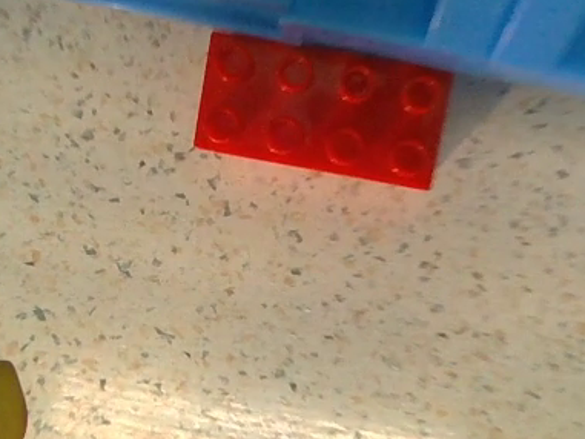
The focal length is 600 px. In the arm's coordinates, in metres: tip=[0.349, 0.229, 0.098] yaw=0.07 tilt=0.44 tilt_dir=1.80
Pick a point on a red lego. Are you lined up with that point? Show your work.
Red lego: at (344, 112)
Going straight down, the gripper lands at: (341, 279)
Error right in the image ~ 0.002 m
Error up in the image ~ 0.047 m
Image right, in the arm's axes = (cos(yaw), sin(yaw)) = (cos(0.07), sin(0.07)) = (0.998, 0.070)
Image up, in the arm's axes = (-sin(yaw), cos(yaw)) = (-0.070, 0.998)
Move = error right * image right + error up * image up = 0.002 * (0.998, 0.070) + 0.047 * (-0.070, 0.998) = (-0.001, 0.047) m
Goal = tip + move = (0.349, 0.229) + (-0.001, 0.047) = (0.348, 0.276) m
Length of the move = sqrt((-0.001)**2 + 0.047**2) = 0.047 m
Lined up (within 0.02 m)? 0.047 >= 0.02, so no
